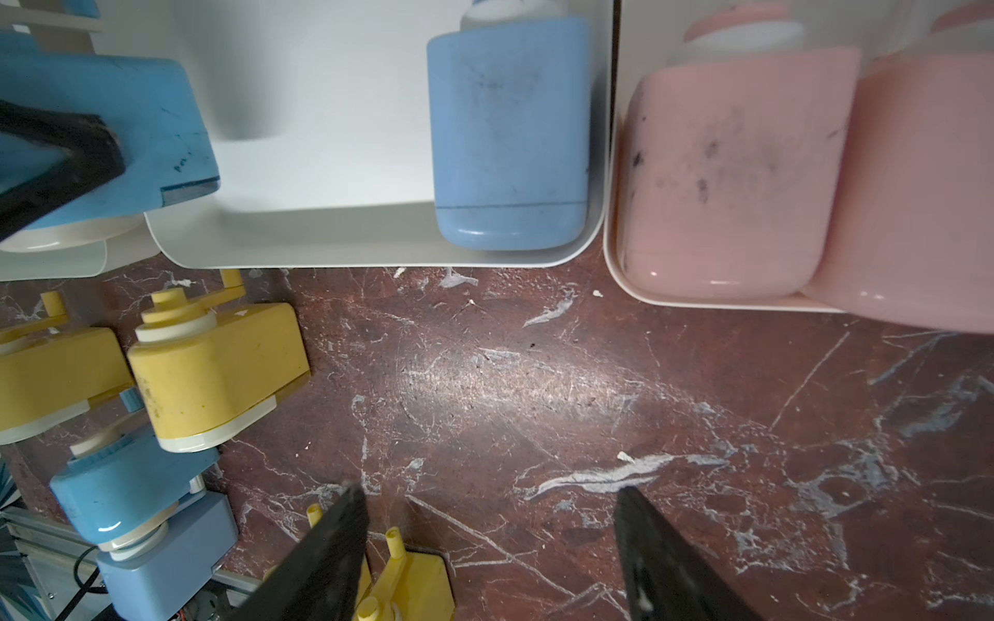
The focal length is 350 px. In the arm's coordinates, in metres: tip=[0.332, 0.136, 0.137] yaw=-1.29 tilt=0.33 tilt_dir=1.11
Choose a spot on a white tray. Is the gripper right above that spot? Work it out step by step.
White tray: pixel (326, 195)
Going straight down, the gripper lands at: (542, 343)
Gap right in the picture ≈ -0.140 m
Gap up in the picture ≈ 0.081 m
Picture right, in the arm's axes = (cos(yaw), sin(yaw)) = (cos(-1.29), sin(-1.29)) = (0.277, -0.961)
Picture up, in the arm's axes = (-sin(yaw), cos(yaw)) = (0.961, 0.277)
Move = gap right × picture right + gap up × picture up = -0.140 × (0.277, -0.961) + 0.081 × (0.961, 0.277) = (0.039, 0.157) m
New position = tip + move = (0.332, 0.136) + (0.039, 0.157) = (0.371, 0.293) m
Length of the move = √(0.039² + 0.157²) = 0.162 m
Lined up (within 0.02 m)? 0.162 ≥ 0.02, so no
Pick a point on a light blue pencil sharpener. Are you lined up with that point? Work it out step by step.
Light blue pencil sharpener: pixel (136, 501)
Going straight down, the gripper lands at: (542, 343)
Gap right in the picture ≈ -0.295 m
Gap up in the picture ≈ -0.128 m
Picture right, in the arm's axes = (cos(yaw), sin(yaw)) = (cos(-1.29), sin(-1.29)) = (0.277, -0.961)
Picture up, in the arm's axes = (-sin(yaw), cos(yaw)) = (0.961, 0.277)
Move = gap right × picture right + gap up × picture up = -0.295 × (0.277, -0.961) + (-0.128) × (0.961, 0.277) = (-0.205, 0.248) m
New position = tip + move = (0.332, 0.136) + (-0.205, 0.248) = (0.127, 0.384) m
Length of the move = √((-0.205)² + 0.248²) = 0.322 m
Lined up (within 0.02 m)? 0.322 ≥ 0.02, so no
